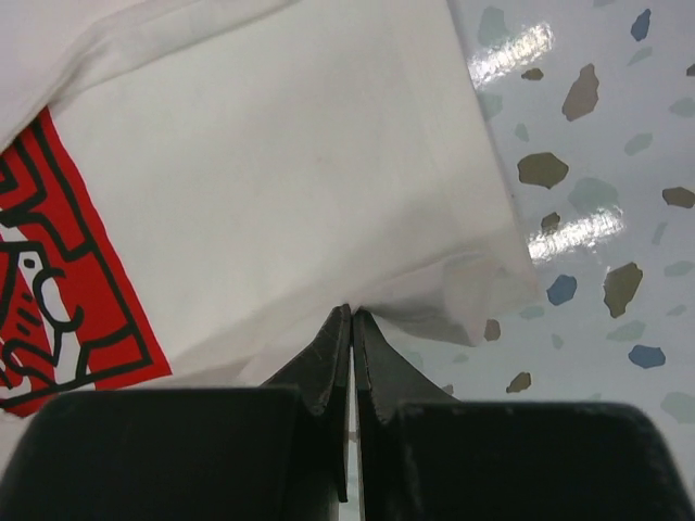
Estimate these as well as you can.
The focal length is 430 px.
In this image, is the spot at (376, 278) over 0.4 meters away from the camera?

No

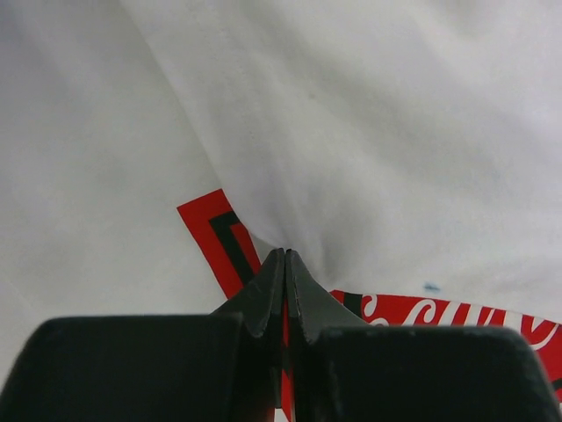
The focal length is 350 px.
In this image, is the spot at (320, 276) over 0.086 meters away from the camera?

Yes

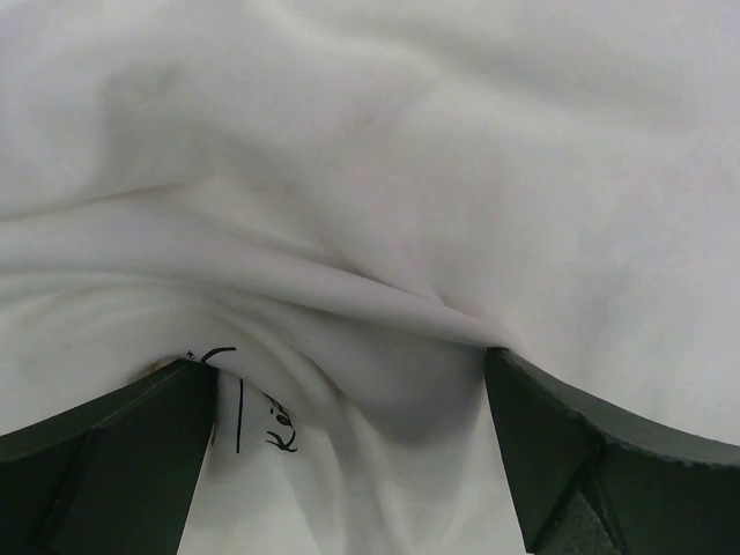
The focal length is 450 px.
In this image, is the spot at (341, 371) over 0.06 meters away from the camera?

Yes

